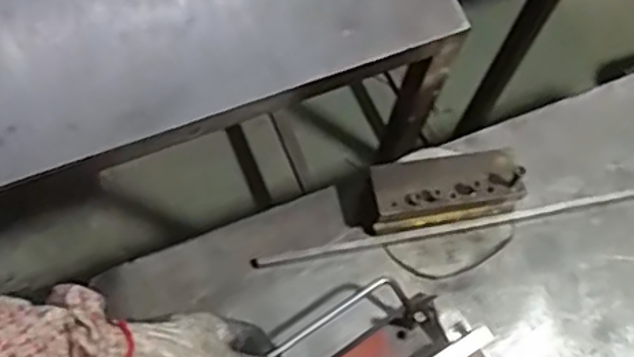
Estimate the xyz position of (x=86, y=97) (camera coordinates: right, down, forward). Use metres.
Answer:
(-0.154, -0.054, 0.516)

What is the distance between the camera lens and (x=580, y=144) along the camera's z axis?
68.3 cm

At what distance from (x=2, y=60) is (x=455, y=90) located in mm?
1110

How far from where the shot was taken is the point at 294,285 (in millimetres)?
617

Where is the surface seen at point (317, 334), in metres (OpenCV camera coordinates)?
(0.001, 0.122, 0.607)

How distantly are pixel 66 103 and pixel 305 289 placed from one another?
0.766ft

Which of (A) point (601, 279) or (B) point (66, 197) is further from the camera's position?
(B) point (66, 197)

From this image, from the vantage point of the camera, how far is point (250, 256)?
62.3cm

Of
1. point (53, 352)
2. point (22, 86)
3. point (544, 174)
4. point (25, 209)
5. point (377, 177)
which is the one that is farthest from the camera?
point (25, 209)

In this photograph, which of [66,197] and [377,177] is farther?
[66,197]

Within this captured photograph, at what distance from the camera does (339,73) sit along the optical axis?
0.537 meters

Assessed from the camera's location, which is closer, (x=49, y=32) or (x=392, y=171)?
(x=49, y=32)

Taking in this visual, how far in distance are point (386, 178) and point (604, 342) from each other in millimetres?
218

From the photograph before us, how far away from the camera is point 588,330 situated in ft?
2.037

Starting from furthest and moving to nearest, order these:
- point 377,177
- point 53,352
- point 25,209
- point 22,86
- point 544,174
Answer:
point 25,209
point 544,174
point 377,177
point 22,86
point 53,352

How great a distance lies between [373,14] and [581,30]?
106.9 centimetres

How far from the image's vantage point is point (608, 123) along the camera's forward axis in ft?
2.257

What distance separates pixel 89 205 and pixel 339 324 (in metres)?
0.830

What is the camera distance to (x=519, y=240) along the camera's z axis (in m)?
0.645

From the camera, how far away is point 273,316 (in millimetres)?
607

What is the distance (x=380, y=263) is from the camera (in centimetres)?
62.4

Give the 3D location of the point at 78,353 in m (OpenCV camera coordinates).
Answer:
(-0.136, 0.100, 0.441)

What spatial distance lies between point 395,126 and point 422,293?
0.158 metres
